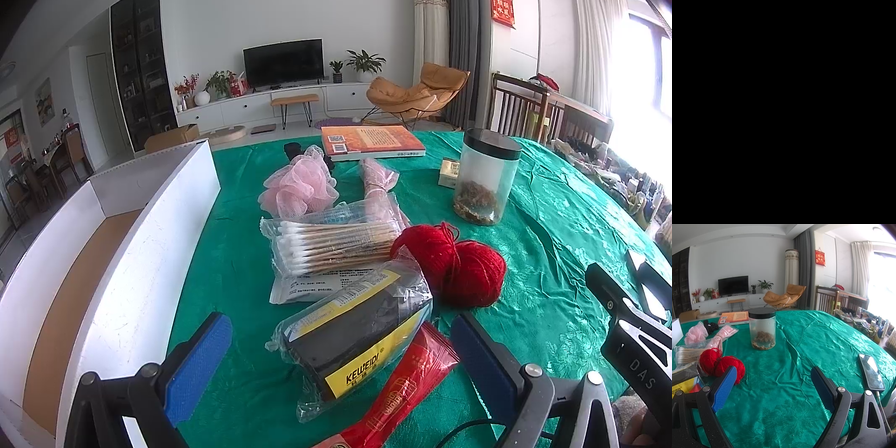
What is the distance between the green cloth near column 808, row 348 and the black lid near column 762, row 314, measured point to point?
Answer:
Around 18.8cm, point to point.
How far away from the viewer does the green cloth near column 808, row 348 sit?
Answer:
Its depth is about 35.0cm.
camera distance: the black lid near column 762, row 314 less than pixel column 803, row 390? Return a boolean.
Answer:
false
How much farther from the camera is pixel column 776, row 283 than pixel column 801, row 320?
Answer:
Around 222.3cm deeper.
